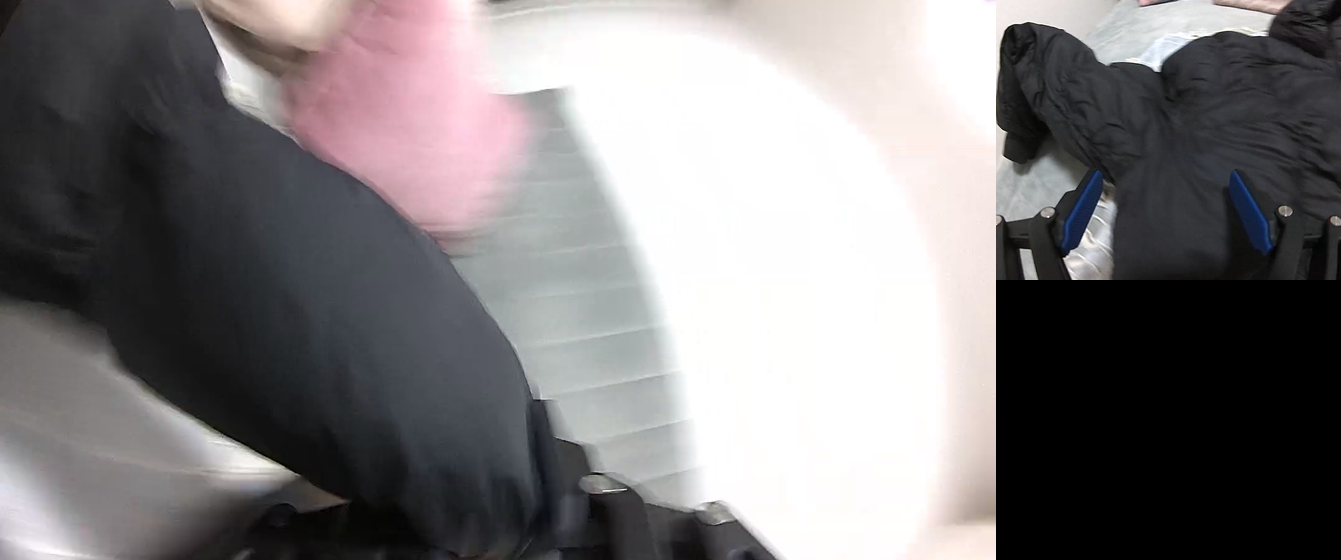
Report the point-to-point distance between the surface at (x=1106, y=272) and the surface at (x=1011, y=178). (in cm) No need to be exact. Number only.
=> 23
Depth estimate for the surface at (x=1140, y=23), please. (in cm) No need to be exact. Number only.
=> 53
If I'm looking through this camera, how far away is the surface at (x=1001, y=173)? (in cm) No need to be exact. Number only.
=> 26
Estimate how far from the lens the surface at (x=1124, y=22) is. (in cm) No need to be exact. Number only.
=> 56
Which is at a greater distance from the camera, the surface at (x=1042, y=254) or the surface at (x=1011, y=178)?
=> surface at (x=1011, y=178)
closer one? the surface at (x=1102, y=49) / the surface at (x=1106, y=272)
=> surface at (x=1106, y=272)
